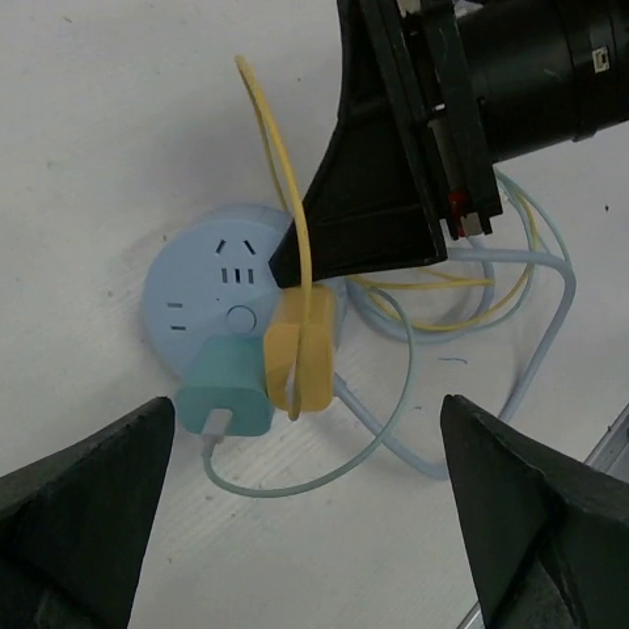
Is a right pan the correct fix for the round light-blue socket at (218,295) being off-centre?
No
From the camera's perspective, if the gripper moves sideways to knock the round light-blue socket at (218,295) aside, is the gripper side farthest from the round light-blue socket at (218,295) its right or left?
Right
